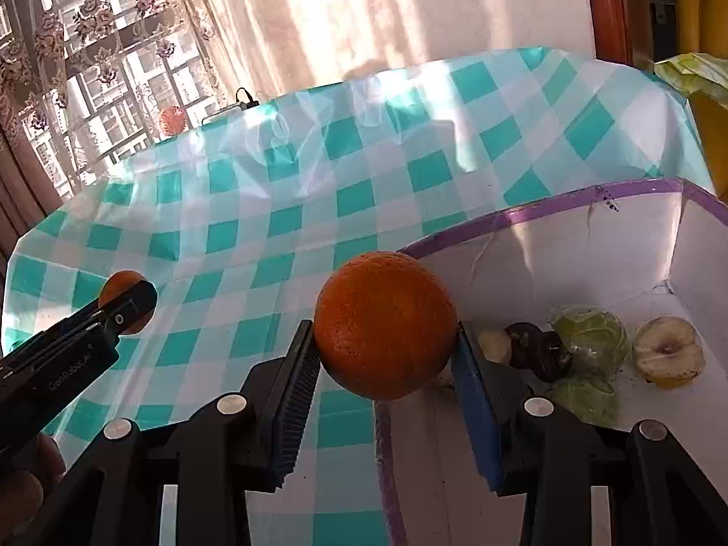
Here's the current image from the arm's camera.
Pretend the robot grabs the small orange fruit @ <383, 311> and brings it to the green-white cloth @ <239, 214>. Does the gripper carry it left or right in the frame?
left
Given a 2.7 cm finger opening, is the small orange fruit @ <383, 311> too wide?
Yes.
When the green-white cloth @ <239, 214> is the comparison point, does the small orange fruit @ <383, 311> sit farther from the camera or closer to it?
closer
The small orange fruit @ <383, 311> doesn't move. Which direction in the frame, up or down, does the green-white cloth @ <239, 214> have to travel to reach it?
down
